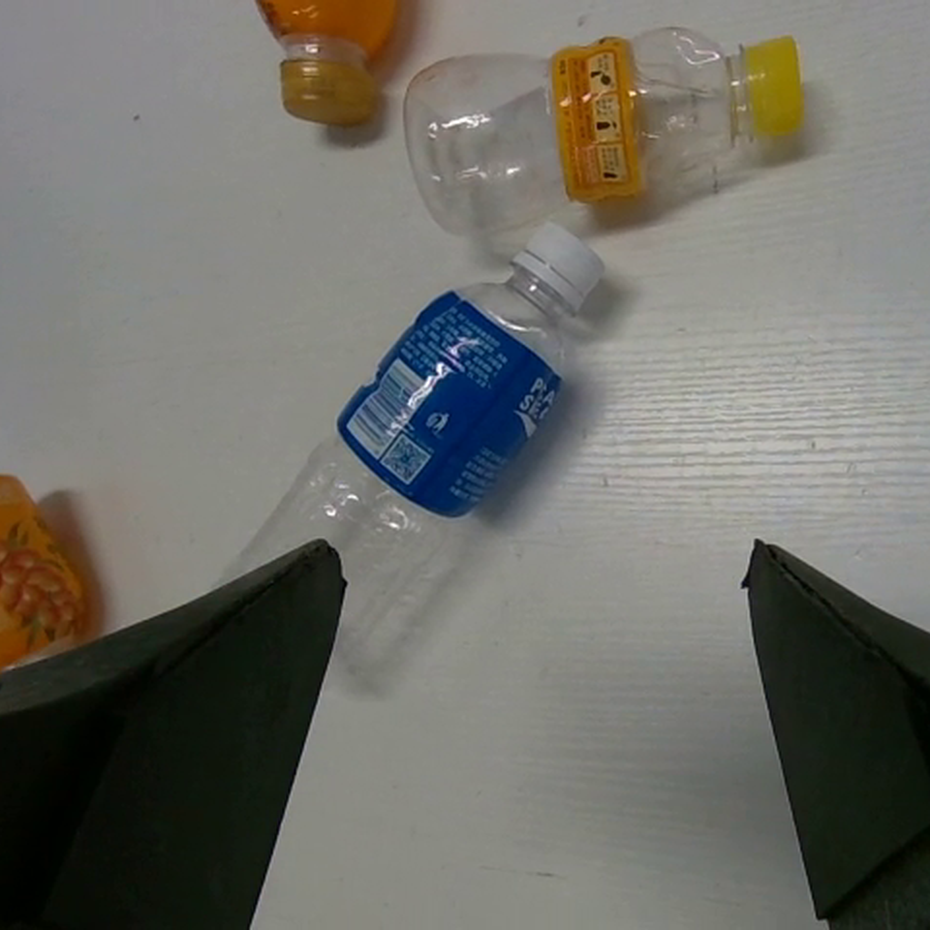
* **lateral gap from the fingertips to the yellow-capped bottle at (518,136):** Left by 17 mm.
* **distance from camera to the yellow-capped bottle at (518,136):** 288 mm.
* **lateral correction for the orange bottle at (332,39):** Left.
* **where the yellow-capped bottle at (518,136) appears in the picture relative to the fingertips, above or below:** Above.
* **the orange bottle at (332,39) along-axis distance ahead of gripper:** 276 mm.
